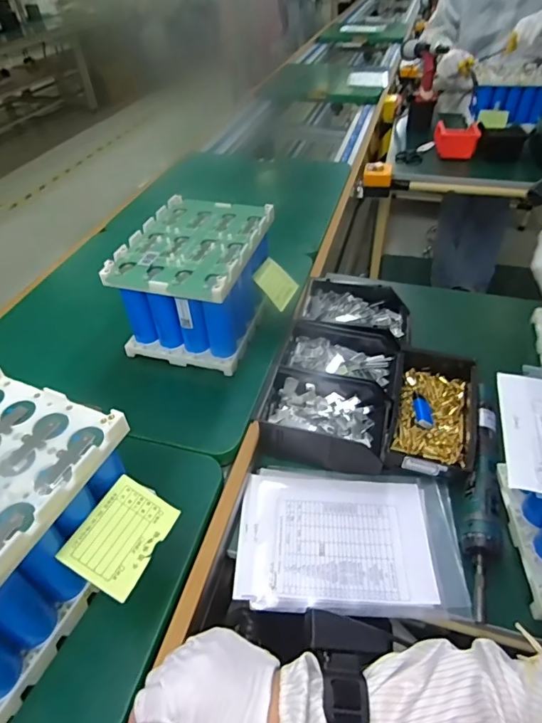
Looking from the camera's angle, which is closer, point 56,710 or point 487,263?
point 56,710

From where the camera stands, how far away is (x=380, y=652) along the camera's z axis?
15.53 inches

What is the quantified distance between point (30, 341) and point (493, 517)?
0.743 m

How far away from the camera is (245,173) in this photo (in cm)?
130.0

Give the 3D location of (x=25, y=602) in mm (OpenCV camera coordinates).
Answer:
(-209, 205, 386)

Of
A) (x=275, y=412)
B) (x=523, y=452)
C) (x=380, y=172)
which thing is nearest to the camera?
(x=523, y=452)

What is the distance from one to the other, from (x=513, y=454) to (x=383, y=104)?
1.645 meters

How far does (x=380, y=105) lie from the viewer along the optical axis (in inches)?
66.69

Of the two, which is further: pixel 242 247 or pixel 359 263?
pixel 359 263

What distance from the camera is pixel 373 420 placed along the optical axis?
2.025 feet

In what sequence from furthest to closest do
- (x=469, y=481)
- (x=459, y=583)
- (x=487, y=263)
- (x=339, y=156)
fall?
(x=487, y=263)
(x=339, y=156)
(x=469, y=481)
(x=459, y=583)

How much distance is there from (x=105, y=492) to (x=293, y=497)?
23.9 centimetres

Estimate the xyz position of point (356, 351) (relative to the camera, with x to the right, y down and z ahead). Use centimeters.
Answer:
(13.4, -1.5, 71.2)

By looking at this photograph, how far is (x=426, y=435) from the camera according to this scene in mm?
587

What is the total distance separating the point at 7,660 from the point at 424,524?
17.25 inches

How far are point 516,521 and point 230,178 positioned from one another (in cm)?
108.5

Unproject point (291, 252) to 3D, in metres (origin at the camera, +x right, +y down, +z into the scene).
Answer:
(0.042, -0.226, 0.947)

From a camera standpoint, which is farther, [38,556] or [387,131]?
[387,131]

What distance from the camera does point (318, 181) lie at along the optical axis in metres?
1.204

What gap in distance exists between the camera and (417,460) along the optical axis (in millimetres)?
566

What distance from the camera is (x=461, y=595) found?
1.588 ft

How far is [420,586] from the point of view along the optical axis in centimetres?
49.1
